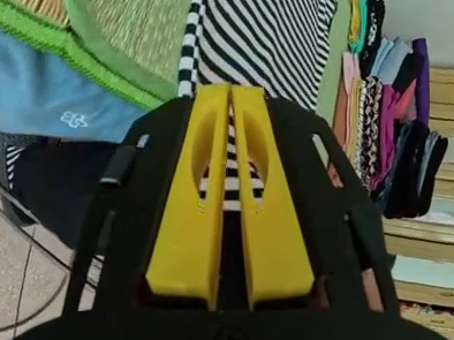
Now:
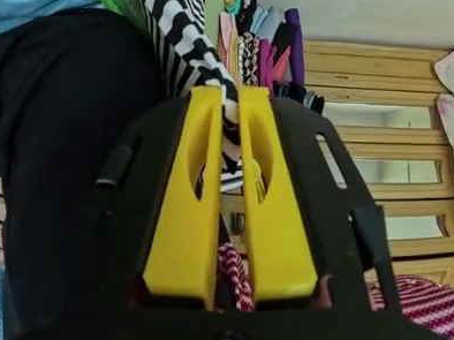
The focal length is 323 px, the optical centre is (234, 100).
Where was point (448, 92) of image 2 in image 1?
out of view
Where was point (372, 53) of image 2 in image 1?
out of view
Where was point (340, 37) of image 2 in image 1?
out of view
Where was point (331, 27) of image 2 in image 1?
out of view
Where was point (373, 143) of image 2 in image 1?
out of view
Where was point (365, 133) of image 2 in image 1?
out of view
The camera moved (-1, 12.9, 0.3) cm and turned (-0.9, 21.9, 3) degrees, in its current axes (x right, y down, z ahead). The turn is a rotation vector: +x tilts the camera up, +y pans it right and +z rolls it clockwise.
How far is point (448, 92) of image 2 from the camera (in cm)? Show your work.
Match in image 1: out of view, so can't triangulate
Depth by eye ≈ 193.1 cm
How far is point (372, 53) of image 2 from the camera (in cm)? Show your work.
Match in image 1: out of view, so can't triangulate
Depth by eye ≈ 211.5 cm
